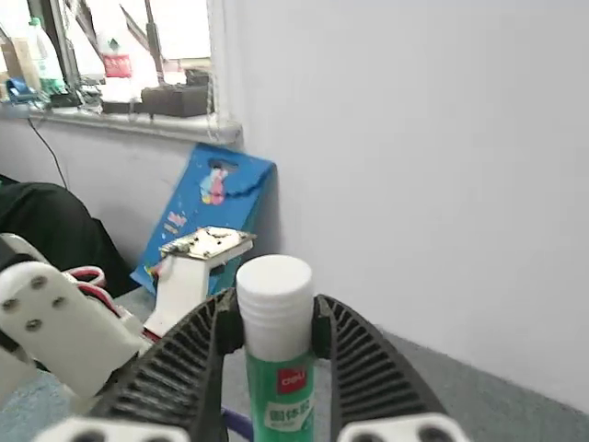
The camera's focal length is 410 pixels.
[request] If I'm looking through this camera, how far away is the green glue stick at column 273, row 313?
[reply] That's 4.4 inches.
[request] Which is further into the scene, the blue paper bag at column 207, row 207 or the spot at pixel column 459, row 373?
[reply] Looks like the blue paper bag at column 207, row 207.
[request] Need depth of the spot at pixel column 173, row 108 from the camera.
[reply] Roughly 32.8 inches.
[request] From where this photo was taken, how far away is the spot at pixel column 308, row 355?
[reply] The camera is 4.8 inches from the spot at pixel column 308, row 355.
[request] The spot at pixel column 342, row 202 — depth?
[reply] The spot at pixel column 342, row 202 sits about 23.6 inches away.
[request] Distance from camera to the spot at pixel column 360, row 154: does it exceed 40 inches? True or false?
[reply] false
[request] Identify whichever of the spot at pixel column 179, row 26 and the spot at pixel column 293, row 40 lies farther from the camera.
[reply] That would be the spot at pixel column 179, row 26.
